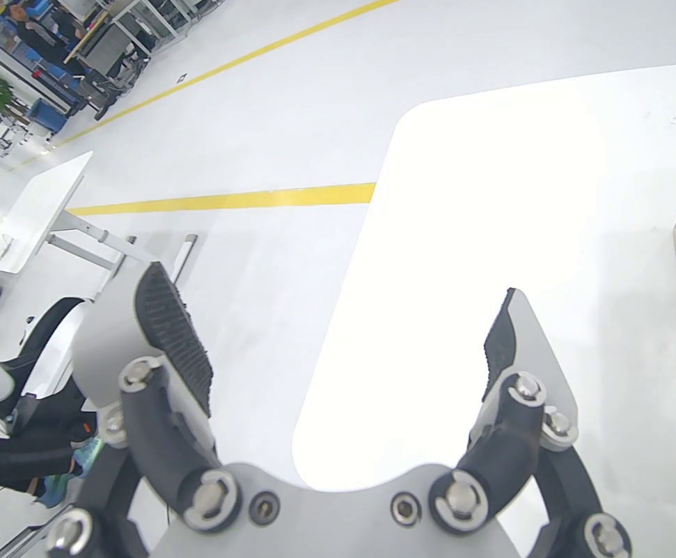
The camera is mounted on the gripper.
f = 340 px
Q: distance between the surface at (614, 400) and the surface at (356, 232)? A rough figure will do.

roughly 1078 millimetres

Depth ordering question: the surface at (119, 523) in front of the surface at (308, 453) relative to the camera?

yes

Please compare the surface at (415, 95) and the surface at (614, 400) and say which is nearer to the camera.

the surface at (614, 400)

Which is further off, the surface at (356, 232) or the surface at (218, 109)?

the surface at (218, 109)

